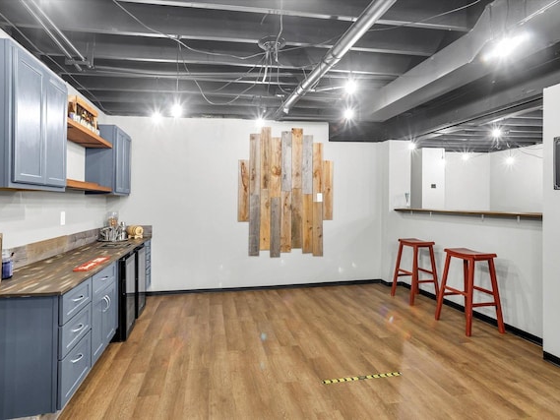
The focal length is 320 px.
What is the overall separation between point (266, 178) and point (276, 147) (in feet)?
1.73

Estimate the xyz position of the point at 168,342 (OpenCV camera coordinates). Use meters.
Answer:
(-1.08, 1.28, 3.13)

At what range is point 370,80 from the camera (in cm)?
410

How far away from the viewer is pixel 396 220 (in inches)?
206

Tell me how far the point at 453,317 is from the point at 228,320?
264 cm

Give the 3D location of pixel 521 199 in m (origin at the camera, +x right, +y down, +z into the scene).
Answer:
(5.47, -0.25, 7.41)

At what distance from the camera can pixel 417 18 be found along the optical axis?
2.68 m

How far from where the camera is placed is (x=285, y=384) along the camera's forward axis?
8.01ft

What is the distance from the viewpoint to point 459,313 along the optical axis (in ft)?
13.1

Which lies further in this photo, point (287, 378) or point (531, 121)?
point (531, 121)

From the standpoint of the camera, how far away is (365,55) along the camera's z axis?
3548 millimetres

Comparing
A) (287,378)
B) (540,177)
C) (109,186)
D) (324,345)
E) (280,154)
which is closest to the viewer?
(287,378)

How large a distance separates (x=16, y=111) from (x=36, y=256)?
1.42 metres

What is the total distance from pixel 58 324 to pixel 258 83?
308cm

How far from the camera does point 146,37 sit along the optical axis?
10.2 ft

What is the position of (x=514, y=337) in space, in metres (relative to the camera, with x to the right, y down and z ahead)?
(2.35, 1.29, 3.28)

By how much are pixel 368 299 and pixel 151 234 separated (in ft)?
10.7

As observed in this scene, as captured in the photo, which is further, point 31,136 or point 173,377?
point 173,377

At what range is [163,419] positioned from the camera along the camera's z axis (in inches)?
80.1

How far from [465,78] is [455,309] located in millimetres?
2739

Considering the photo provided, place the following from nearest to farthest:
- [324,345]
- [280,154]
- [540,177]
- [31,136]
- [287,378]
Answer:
1. [31,136]
2. [287,378]
3. [324,345]
4. [280,154]
5. [540,177]

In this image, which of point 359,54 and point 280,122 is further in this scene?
point 280,122

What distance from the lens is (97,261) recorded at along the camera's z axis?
2.75m
